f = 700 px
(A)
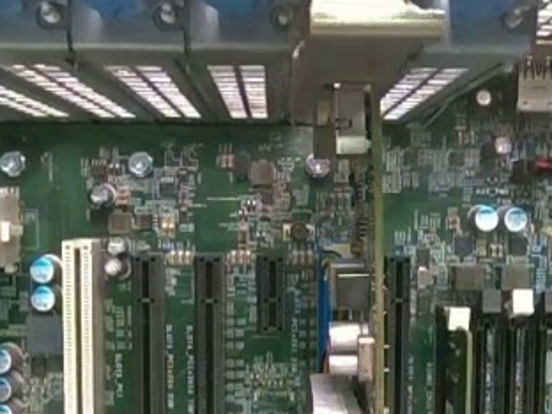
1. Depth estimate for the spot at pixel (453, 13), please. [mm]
121
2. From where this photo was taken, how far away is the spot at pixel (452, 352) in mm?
215
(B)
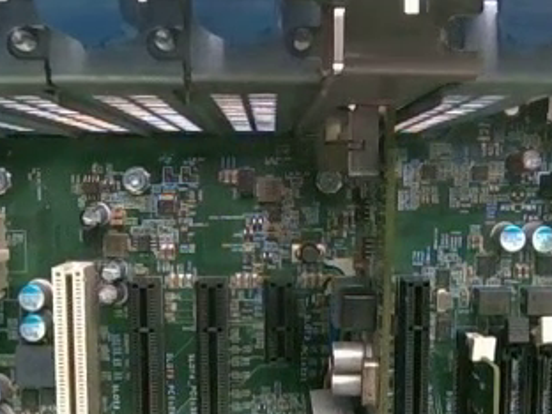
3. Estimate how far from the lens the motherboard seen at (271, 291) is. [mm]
212
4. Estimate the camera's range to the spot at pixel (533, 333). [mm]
204
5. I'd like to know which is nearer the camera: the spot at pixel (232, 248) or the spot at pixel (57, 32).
spot at pixel (57, 32)
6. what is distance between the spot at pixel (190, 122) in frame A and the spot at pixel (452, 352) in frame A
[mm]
113
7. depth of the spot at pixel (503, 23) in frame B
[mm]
97
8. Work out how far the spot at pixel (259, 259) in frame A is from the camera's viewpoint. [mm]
227
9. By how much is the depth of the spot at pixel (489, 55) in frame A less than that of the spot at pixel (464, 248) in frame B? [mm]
86
